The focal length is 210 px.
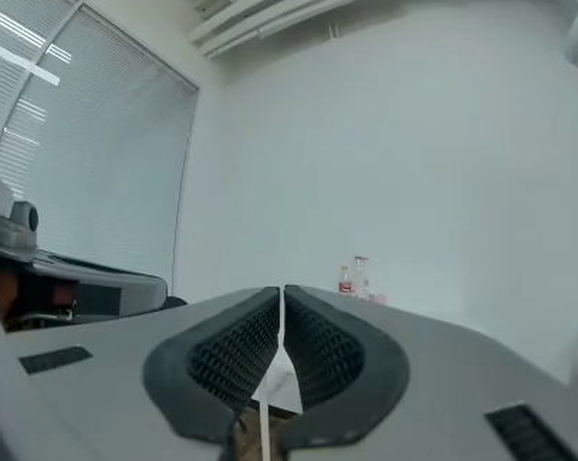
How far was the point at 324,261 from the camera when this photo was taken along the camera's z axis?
118.1 cm

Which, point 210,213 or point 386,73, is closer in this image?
point 386,73

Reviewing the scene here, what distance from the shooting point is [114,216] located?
1.029 meters

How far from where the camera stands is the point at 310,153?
1272mm

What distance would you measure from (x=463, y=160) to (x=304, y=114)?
101.9cm

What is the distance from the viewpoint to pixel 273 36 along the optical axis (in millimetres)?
1552

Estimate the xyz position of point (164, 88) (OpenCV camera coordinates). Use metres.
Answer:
(-0.933, -0.999, 1.203)

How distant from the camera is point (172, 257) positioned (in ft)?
4.464

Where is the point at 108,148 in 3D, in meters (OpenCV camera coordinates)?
(-1.055, -0.424, 0.954)

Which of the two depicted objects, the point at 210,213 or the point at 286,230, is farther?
the point at 210,213

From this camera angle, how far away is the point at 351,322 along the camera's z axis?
7.6 centimetres

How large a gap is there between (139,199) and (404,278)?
153.6 cm

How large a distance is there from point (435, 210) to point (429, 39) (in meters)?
1.185

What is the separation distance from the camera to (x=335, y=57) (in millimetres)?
1235

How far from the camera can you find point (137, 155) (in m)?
1.112

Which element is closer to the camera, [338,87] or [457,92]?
[457,92]

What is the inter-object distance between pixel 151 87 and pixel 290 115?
1.038 metres

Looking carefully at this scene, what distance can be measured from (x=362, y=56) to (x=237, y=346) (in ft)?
5.668

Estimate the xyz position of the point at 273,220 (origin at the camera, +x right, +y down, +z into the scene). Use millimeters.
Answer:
(-98, -60, 1346)

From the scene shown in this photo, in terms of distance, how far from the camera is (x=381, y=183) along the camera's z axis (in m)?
1.072

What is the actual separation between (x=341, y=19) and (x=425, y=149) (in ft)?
4.571
